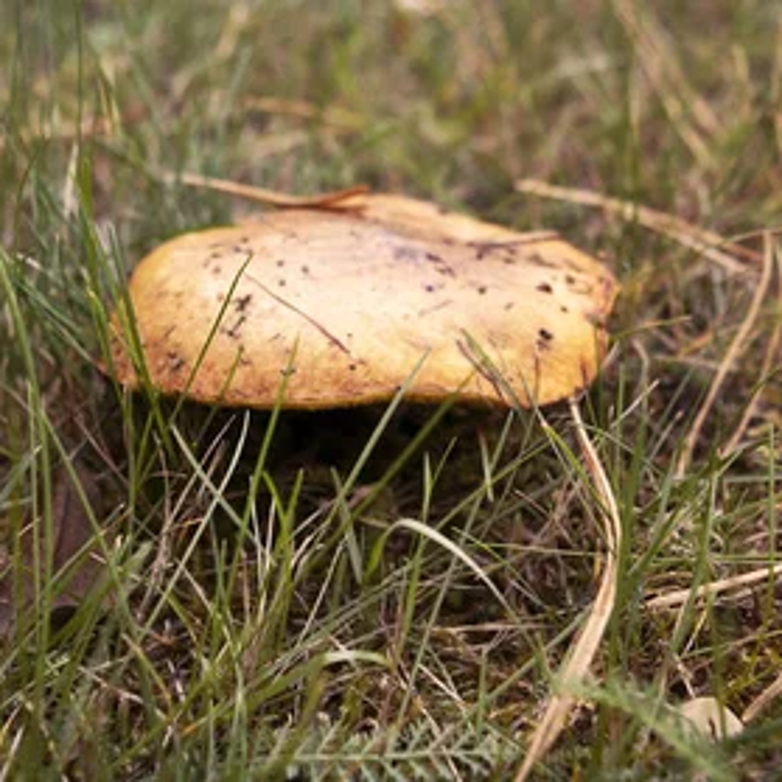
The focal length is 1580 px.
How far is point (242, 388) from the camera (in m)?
0.269
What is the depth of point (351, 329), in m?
0.272
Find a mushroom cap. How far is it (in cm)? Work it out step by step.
Position in the image: (362, 312)
Edges: (116, 318), (609, 306)
Apparent size = √((609 - 116)² + (318 - 306)²) = 493 px
Physical size ≈ 8.8 cm
Depth = focal length · physical size / apparent size = 1580 · 8.8 / 493 = 28.2 cm
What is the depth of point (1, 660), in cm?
25.5
